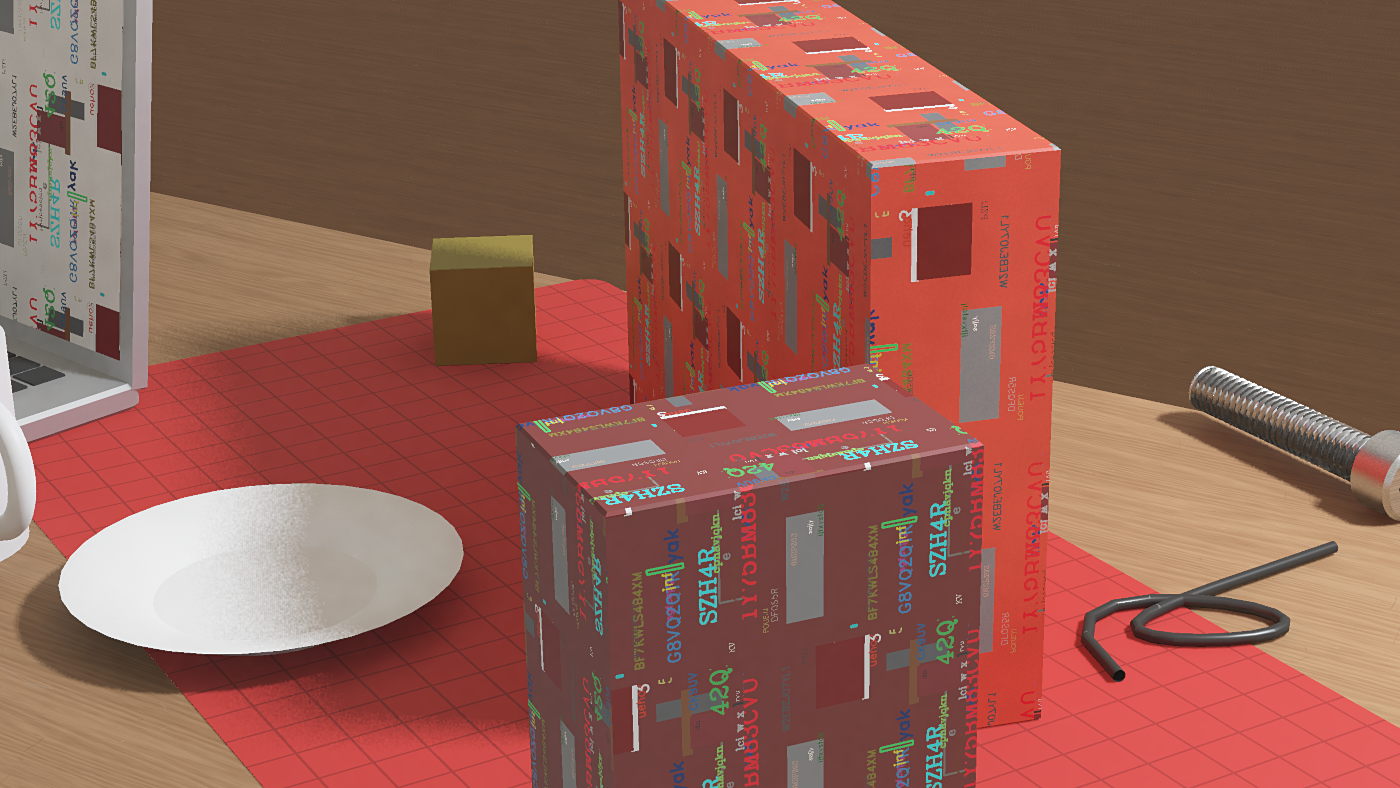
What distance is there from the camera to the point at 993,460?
788mm

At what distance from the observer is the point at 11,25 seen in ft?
3.650

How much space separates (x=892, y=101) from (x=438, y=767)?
25.6cm

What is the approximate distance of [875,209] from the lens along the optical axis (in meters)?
0.747

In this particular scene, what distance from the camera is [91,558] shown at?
3.026 feet

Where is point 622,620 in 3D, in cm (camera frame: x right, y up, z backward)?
(-1.7, -5.0, -56.6)

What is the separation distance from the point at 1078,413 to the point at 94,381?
422 millimetres

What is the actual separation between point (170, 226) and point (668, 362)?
43.6 cm

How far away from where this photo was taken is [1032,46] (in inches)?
180.29

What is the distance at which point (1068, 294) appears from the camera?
10.870ft

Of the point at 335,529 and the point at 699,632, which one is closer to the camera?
the point at 699,632

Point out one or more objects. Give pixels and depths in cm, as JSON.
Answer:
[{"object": "block", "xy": [483, 300], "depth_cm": 113.1}, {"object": "box", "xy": [849, 253], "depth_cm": 77.1}]

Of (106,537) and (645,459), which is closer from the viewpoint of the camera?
(645,459)

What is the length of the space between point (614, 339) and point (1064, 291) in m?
2.218

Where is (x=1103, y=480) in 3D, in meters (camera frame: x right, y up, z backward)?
(0.160, -0.034, -1.009)

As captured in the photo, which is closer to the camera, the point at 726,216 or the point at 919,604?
the point at 919,604

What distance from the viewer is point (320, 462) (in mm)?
1039

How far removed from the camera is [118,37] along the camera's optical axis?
3.478ft
